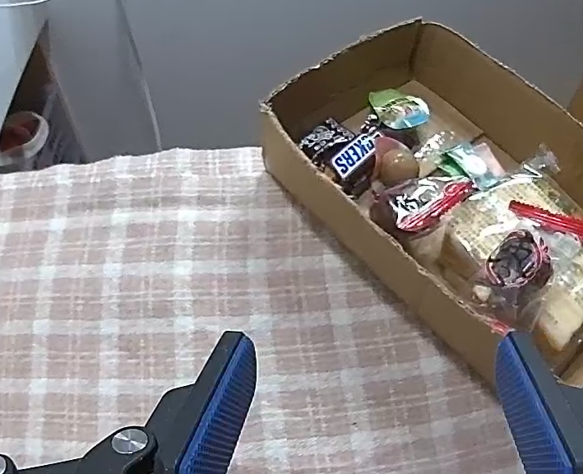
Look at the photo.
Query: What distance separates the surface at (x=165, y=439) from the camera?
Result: About 8 cm
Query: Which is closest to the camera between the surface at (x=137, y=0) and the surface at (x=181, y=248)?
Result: The surface at (x=181, y=248)
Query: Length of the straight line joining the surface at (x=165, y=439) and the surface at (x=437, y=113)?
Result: About 35 cm
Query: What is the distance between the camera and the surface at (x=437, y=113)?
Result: About 38 cm
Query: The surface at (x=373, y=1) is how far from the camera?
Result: About 69 cm
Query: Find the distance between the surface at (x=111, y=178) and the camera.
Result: About 35 cm
